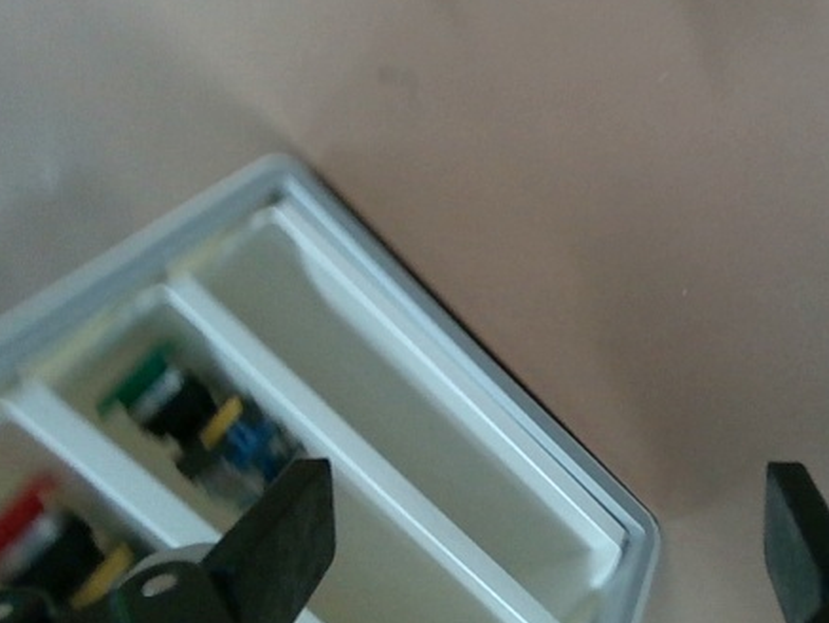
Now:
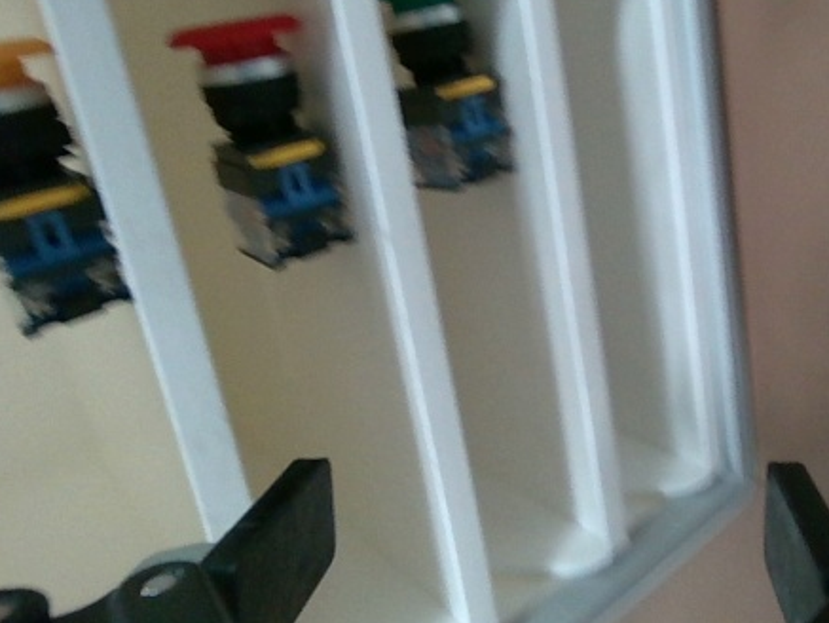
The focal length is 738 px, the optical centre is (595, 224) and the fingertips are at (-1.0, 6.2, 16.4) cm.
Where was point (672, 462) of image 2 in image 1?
[590, 557]
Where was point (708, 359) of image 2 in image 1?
[550, 463]
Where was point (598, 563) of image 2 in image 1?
out of view
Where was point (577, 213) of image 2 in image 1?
[363, 444]
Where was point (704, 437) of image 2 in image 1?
[593, 519]
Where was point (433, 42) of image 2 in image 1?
[174, 406]
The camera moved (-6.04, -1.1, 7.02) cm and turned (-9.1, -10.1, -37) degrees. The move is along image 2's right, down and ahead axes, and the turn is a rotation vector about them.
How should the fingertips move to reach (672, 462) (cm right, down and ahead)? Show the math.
In image 1: (590, 557)
Lens distortion: small
Without the rotation = (590, 557) rotated by (9.1, 10.1, 37) degrees = (556, 404)
Shift in x = 556 - 672 = -116 px
Pixels from centre = 556 - 595 = -39 px
Depth = (focal length * move right - pixels from centre * move ahead) / shift = (738 * (-6.04) - (-39) * 7.02) / (-116) = (-4457.52 - (-273.78)) / (-116) = -4183.74 / (-116) = 36.1 cm
Right of the camera = (x - centre x) * depth / focal length = (672 - 595) * 36.1 / 738 = 3.8 cm
Down from the camera = (y - centre y) * depth / focal length = (462 - 224) * 36.1 / 738 = 11.6 cm
Offset = (right, down, depth) - fingertips = (3.8, 11.6, 36.1) - (-1.0, 6.2, 16.4) = (4.8, 5.4, 19.7) cm
Between the fingers? no
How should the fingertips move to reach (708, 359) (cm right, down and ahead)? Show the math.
In image 1: (550, 463)
Lens distortion: small
Without the rotation = (550, 463) rotated by (9.1, 10.1, 37) degrees = (578, 313)
Shift in x = 578 - 708 = -130 px
Pixels from centre = 578 - 595 = -17 px
Depth = (focal length * move right - pixels from centre * move ahead) / shift = (738 * (-6.04) - (-17) * 7.02) / (-130) = (-4457.52 - (-119.34)) / (-130) = -4338.18 / (-130) = 33.4 cm
Right of the camera = (x - centre x) * depth / focal length = (708 - 595) * 33.4 / 738 = 5.1 cm
Down from the camera = (y - centre y) * depth / focal length = (359 - 224) * 33.4 / 738 = 6.1 cm
Offset = (right, down, depth) - fingertips = (5.1, 6.1, 33.4) - (-1.0, 6.2, 16.4) = (6.1, -0.1, 17.0) cm
Between the fingers? no
